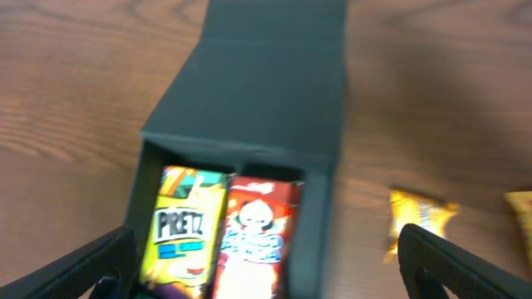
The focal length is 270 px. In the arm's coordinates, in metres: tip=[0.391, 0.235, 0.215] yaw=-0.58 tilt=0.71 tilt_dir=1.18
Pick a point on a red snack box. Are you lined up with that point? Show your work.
Red snack box: pixel (261, 203)
Where the gripper would land if lowered vertically: (294, 230)
Offset right in the image ≈ -0.031 m
Offset up in the image ≈ 0.026 m
Image right, in the arm's axes = (cos(yaw), sin(yaw)) = (cos(-0.58), sin(-0.58)) = (0.836, -0.548)
Image up, in the arm's axes = (-sin(yaw), cos(yaw)) = (0.548, 0.836)
Move = offset right × image right + offset up × image up = -0.031 × (0.836, -0.548) + 0.026 × (0.548, 0.836) = (-0.012, 0.039) m
New position = tip + move = (0.391, 0.235) + (-0.012, 0.039) = (0.379, 0.274) m
Length of the move = √((-0.012)² + 0.039²) = 0.041 m
Lined up (within 0.02 m)? 0.041 ≥ 0.02, so no
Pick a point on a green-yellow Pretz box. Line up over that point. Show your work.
Green-yellow Pretz box: pixel (178, 262)
Where the gripper would land if lowered vertically: (294, 230)
Offset right in the image ≈ -0.123 m
Offset up in the image ≈ -0.035 m
Image right, in the arm's axes = (cos(yaw), sin(yaw)) = (cos(-0.58), sin(-0.58)) = (0.836, -0.548)
Image up, in the arm's axes = (-sin(yaw), cos(yaw)) = (0.548, 0.836)
Move = offset right × image right + offset up × image up = -0.123 × (0.836, -0.548) + (-0.035) × (0.548, 0.836) = (-0.122, 0.038) m
New position = tip + move = (0.391, 0.235) + (-0.122, 0.038) = (0.269, 0.273) m
Length of the move = √((-0.122)² + 0.038²) = 0.128 m
Already lined up (within 0.02 m)? 0.128 ≥ 0.02, so no
